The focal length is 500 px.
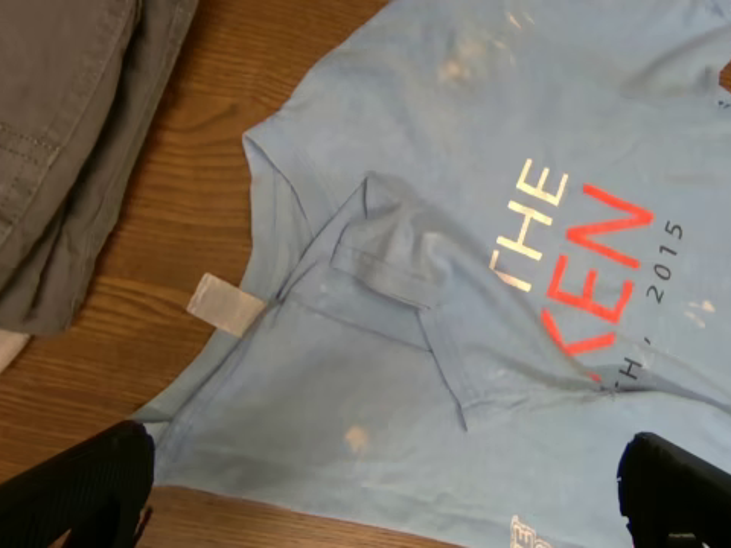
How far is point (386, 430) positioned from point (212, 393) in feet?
0.359

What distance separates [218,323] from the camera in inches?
12.21

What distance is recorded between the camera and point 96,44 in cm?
22.1

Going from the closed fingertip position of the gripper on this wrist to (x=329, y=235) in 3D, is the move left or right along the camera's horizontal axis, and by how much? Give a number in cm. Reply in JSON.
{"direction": "left", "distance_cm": 2.6}

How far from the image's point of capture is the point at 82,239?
268mm

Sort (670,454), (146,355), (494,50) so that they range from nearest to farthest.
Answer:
(670,454) → (146,355) → (494,50)

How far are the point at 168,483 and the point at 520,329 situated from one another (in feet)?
0.765

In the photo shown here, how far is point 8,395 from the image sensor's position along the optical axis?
30.1 cm

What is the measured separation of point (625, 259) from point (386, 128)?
187mm

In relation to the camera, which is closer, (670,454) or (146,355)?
(670,454)

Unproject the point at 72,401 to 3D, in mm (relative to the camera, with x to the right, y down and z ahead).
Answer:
(-176, 76, 304)

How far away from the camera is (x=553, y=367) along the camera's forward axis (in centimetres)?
31.8

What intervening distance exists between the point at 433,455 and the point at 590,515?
0.117 m

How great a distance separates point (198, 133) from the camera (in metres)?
0.314

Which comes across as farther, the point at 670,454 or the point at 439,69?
the point at 439,69

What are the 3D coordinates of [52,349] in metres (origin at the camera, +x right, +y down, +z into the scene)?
(-0.187, 0.045, 0.304)

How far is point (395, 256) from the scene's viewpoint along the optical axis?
11.57 inches

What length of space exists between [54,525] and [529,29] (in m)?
0.366

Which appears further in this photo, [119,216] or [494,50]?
[494,50]

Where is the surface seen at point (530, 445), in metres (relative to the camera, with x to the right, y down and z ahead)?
(0.110, 0.113, 0.321)

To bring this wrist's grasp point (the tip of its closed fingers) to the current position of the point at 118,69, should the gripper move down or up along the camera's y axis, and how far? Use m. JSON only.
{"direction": "up", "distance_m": 0.128}

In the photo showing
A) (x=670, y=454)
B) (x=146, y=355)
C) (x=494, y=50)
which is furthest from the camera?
(x=494, y=50)

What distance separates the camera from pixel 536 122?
0.330 metres

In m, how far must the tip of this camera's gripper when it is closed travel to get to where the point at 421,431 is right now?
0.234

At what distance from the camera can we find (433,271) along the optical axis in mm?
298

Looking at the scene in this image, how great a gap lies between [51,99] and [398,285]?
193 millimetres

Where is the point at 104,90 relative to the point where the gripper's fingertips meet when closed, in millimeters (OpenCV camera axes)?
(-122, -117, 135)
